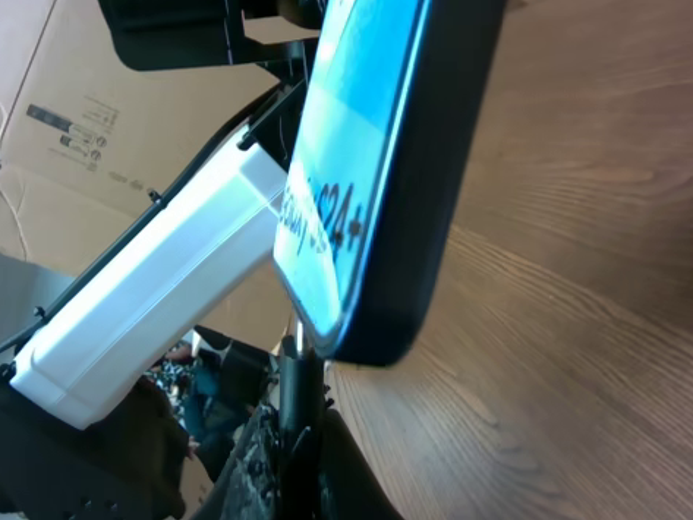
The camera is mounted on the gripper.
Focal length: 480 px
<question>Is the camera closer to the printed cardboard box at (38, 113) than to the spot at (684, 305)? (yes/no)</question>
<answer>No.</answer>
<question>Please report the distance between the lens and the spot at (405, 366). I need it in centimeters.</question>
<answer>70.6</answer>
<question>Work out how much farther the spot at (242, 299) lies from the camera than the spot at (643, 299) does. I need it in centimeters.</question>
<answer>47.8</answer>
